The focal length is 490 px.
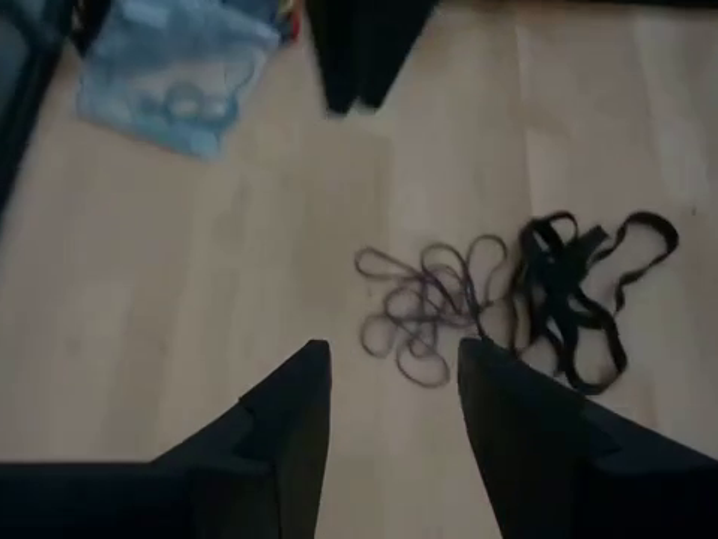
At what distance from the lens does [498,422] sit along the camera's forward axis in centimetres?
8.4

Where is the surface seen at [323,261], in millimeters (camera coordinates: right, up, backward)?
(-31, 7, -417)

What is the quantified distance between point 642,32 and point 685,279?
0.932 ft

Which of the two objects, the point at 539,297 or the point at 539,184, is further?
the point at 539,184

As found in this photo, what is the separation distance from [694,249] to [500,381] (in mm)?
446

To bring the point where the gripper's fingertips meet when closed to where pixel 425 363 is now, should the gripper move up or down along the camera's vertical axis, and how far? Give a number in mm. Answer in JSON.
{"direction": "down", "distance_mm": 55}

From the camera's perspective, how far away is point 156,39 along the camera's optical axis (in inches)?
18.91

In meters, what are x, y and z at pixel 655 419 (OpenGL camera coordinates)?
(0.233, -0.118, -0.379)

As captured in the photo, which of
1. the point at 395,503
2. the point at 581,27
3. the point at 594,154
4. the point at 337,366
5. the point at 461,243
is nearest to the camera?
the point at 395,503

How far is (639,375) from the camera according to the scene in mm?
391

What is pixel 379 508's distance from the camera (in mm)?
350

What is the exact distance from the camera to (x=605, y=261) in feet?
1.384

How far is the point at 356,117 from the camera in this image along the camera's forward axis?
471 mm

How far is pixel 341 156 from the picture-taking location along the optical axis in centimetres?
45.5

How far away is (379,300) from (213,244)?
0.152 metres

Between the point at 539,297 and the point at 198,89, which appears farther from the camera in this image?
the point at 198,89

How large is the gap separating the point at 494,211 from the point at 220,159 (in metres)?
0.256

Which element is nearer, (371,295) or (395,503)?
(395,503)

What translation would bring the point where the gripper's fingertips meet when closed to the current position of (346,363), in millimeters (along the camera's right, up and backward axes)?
(-19, -55, -277)

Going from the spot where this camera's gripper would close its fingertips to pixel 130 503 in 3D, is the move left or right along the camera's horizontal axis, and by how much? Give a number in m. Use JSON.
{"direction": "left", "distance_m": 0.026}

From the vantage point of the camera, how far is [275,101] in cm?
47.6

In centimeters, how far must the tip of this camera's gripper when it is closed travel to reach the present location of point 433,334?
29.3

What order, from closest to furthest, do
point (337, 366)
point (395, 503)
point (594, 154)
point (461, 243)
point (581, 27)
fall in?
point (395, 503) < point (337, 366) < point (461, 243) < point (594, 154) < point (581, 27)

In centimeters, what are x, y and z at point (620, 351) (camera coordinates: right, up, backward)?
(20.9, -6.5, -38.8)

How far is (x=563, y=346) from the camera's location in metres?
0.385

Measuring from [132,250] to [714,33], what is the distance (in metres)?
0.637

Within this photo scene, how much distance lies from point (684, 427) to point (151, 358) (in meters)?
0.424
